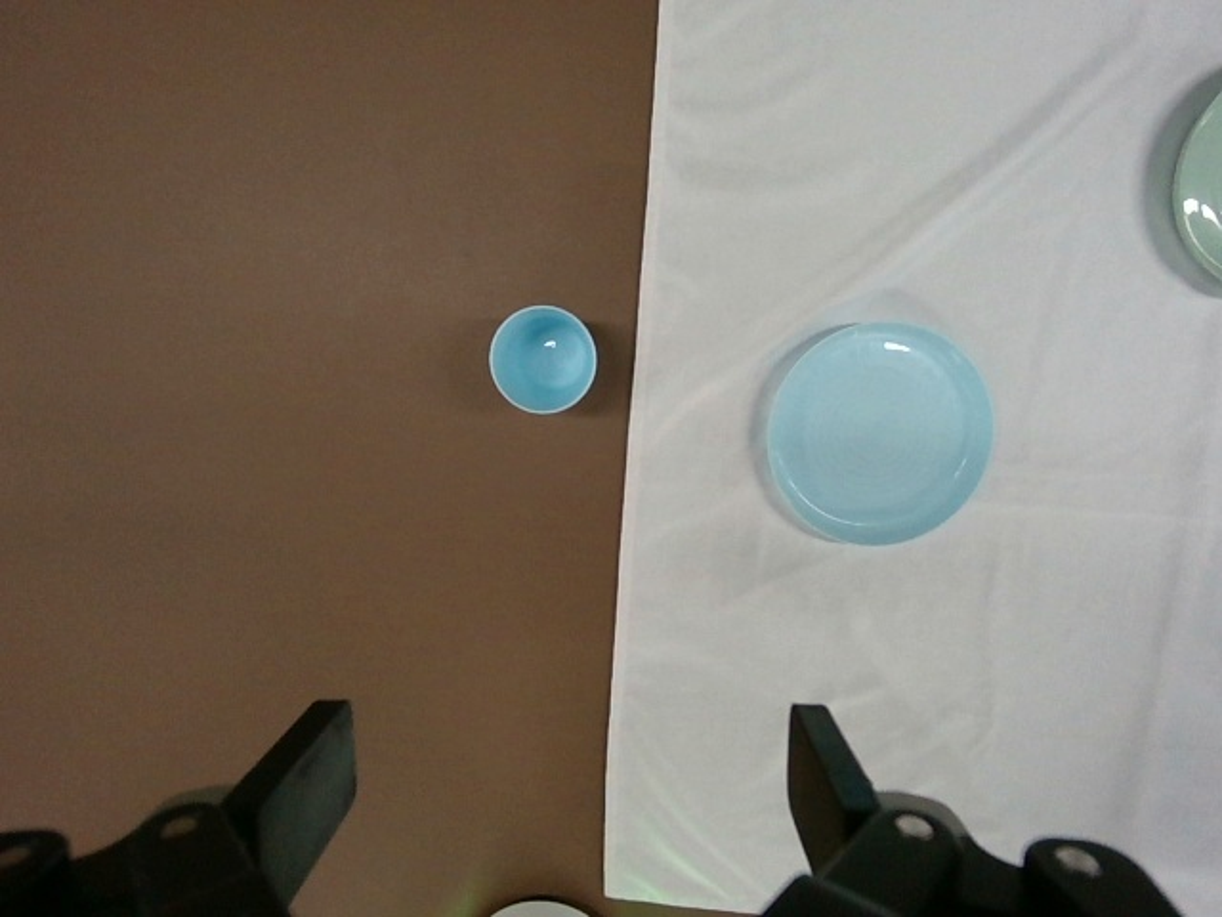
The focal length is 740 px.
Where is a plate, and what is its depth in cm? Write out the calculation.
Pixel: (881, 421)
Edge pixels: (768, 433), (991, 433)
Apparent size = 991 - 768 = 223 px
Actual size ~ 18.6 cm
Distance from the camera = focal length * actual size / apparent size = 740 * 18.6 / 223 = 61.7 cm
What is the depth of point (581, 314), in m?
0.60
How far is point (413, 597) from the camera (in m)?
0.64
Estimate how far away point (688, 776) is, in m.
0.67
